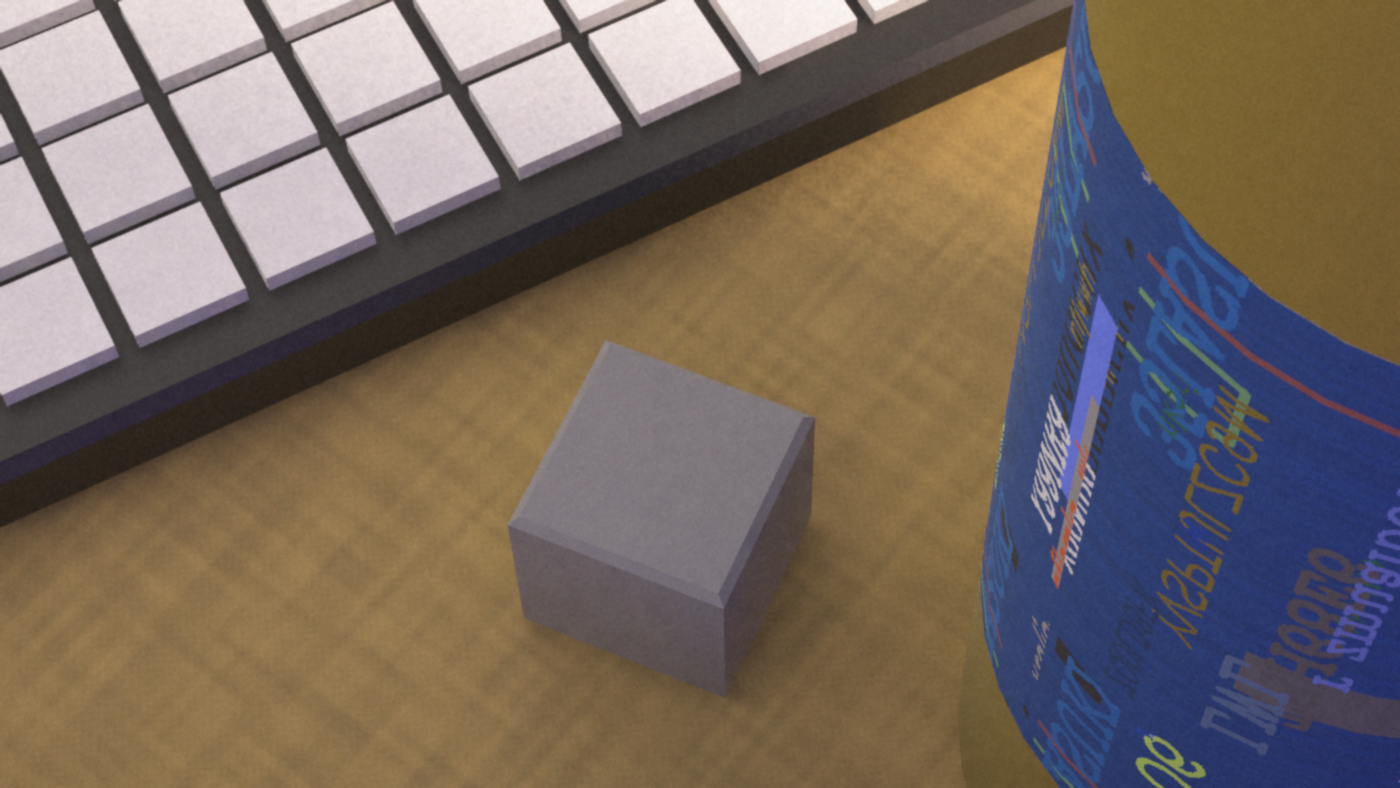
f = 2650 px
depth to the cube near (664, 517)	326 millimetres
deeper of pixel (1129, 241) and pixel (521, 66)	pixel (521, 66)
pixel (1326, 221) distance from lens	187 millimetres
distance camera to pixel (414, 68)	376 millimetres
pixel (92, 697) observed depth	347 millimetres
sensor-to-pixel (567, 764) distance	341 millimetres
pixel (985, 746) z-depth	319 millimetres
